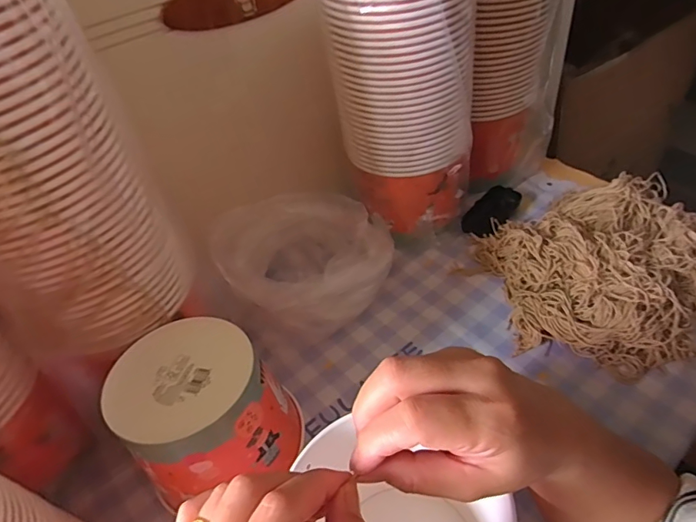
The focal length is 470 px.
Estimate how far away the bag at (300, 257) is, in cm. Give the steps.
Opposite edges: (209, 252), (394, 252)
Real span ~ 23.6 cm
Apparent span = 394 - 209 = 185 px
Depth = focal length * real span / apparent span = 470 * 23.6 / 185 = 60.0 cm
